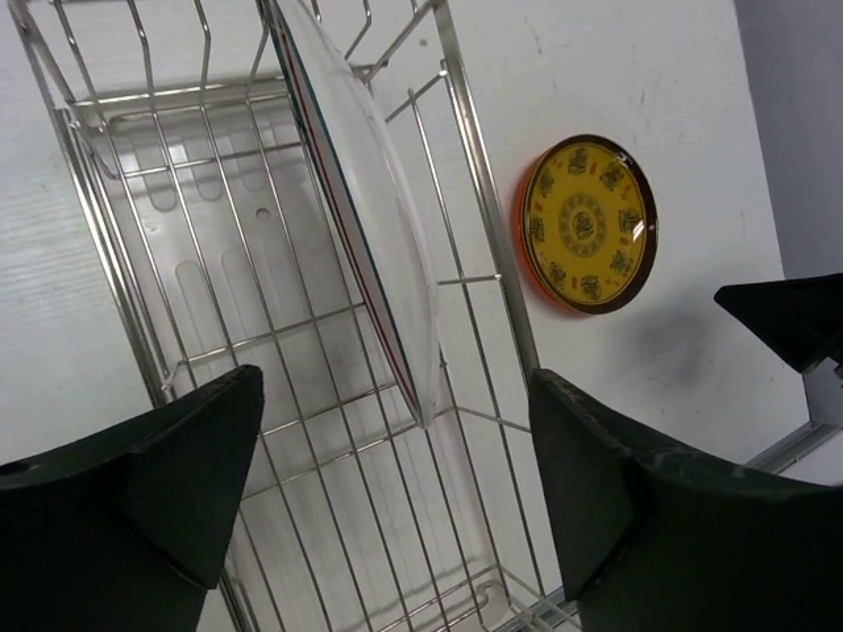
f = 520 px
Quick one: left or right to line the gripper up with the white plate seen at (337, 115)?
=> Left
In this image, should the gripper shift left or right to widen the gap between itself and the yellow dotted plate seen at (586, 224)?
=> Left
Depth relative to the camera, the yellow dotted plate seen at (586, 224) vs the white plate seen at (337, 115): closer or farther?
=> Farther
